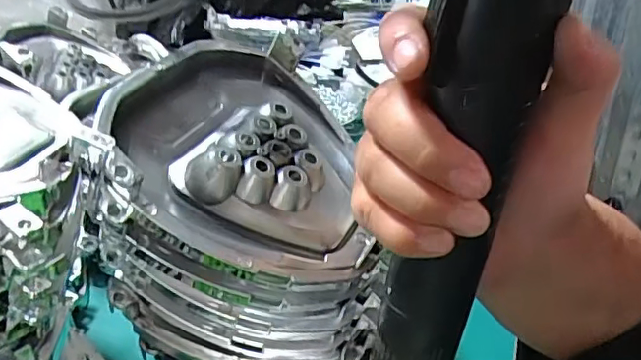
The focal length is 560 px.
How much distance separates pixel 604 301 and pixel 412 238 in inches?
4.41

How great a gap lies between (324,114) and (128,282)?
0.443 ft

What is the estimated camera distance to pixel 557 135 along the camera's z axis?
193 millimetres

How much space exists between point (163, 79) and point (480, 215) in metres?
0.168

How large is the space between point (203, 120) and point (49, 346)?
12.7 cm

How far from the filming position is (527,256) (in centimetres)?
23.0

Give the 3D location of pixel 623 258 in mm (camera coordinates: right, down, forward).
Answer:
(131, 34, 243)

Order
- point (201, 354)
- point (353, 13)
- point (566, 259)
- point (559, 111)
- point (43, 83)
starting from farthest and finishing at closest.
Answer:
point (353, 13)
point (43, 83)
point (201, 354)
point (566, 259)
point (559, 111)

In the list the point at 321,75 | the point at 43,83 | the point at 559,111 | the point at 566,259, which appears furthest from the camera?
the point at 321,75

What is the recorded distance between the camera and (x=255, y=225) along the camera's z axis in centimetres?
24.9

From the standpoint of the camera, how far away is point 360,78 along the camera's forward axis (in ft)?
2.333

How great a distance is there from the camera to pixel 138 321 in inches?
10.72

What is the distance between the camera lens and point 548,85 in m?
0.182

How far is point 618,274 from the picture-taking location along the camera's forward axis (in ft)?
0.801

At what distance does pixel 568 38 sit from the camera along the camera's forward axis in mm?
171

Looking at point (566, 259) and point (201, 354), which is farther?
point (201, 354)

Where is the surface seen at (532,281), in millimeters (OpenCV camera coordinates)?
(91, 44, 241)

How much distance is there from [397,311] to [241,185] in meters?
0.089

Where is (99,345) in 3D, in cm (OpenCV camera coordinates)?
(-12.6, 9.5, 32.0)

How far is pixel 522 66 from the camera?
0.181m

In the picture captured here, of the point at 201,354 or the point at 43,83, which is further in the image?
the point at 43,83

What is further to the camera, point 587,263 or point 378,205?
point 587,263
